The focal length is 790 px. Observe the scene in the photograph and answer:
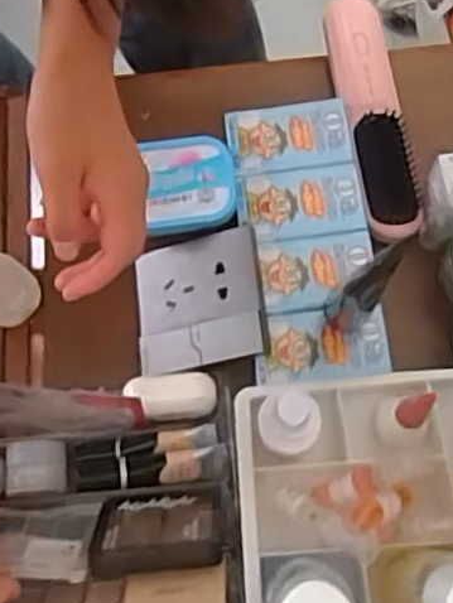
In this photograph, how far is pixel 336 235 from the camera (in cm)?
53.6

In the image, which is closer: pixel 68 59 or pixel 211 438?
pixel 68 59

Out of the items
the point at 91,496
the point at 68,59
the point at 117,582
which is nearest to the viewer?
the point at 68,59

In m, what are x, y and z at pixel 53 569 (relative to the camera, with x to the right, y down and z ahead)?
(-0.088, 0.134, 0.428)

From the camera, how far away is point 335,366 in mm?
512

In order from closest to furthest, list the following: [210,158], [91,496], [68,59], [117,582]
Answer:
[68,59] < [117,582] < [91,496] < [210,158]

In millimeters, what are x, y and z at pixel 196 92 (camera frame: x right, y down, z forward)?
(-24, -168, 621)

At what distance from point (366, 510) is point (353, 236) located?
19.3cm

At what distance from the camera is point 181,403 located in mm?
518

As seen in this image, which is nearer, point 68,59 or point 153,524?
point 68,59

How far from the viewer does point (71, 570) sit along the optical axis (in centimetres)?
42.9

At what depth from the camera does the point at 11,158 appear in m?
0.595

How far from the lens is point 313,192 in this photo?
1.784 ft

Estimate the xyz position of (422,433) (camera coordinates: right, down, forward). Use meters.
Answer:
(0.112, 0.073, 0.468)

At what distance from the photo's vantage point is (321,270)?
1.740ft

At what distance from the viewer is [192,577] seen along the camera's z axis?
43.9cm

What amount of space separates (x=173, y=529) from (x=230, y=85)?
34.0 cm

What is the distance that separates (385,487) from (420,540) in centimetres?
3.0

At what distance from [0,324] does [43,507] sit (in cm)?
13.1

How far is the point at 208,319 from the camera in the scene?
20.82 inches

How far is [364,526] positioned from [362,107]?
29.2 centimetres

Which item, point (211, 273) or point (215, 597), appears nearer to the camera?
point (215, 597)

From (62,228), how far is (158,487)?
163mm
